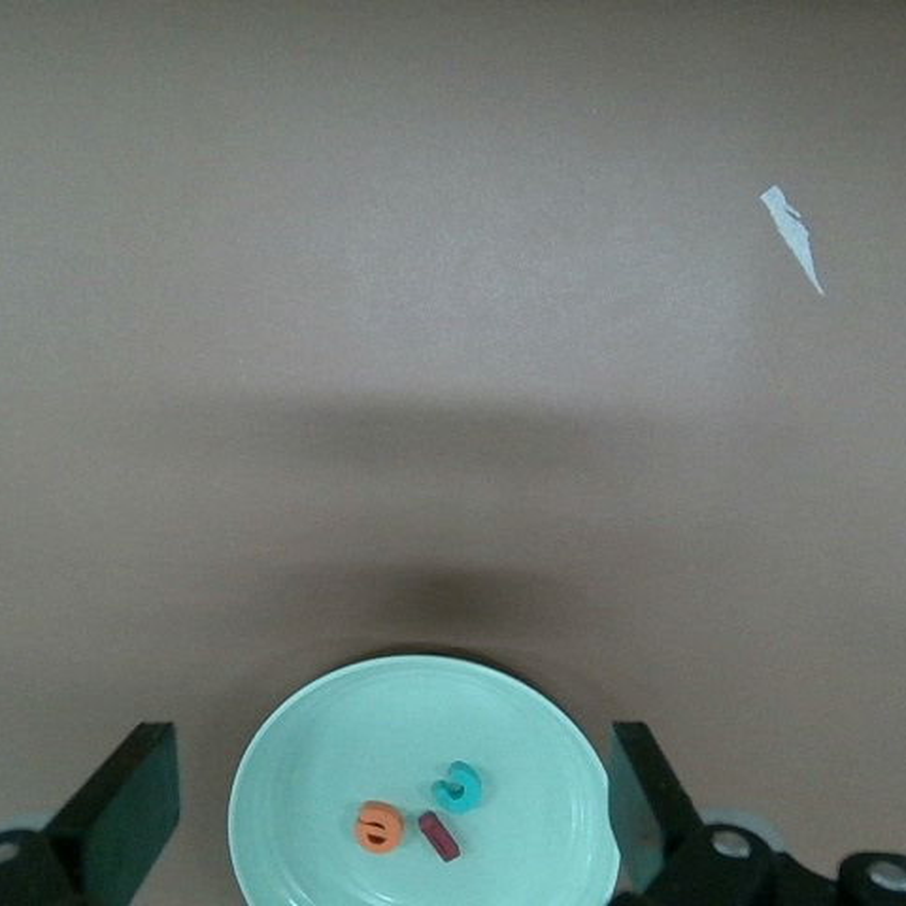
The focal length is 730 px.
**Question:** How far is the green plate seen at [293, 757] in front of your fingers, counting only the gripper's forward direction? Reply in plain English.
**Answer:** I'd say 20.2 cm.

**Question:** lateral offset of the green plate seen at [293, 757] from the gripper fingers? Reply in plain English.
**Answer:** Maybe 6.6 cm left.

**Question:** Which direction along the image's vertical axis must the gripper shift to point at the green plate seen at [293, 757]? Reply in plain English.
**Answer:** Head down to aim at the green plate seen at [293, 757].

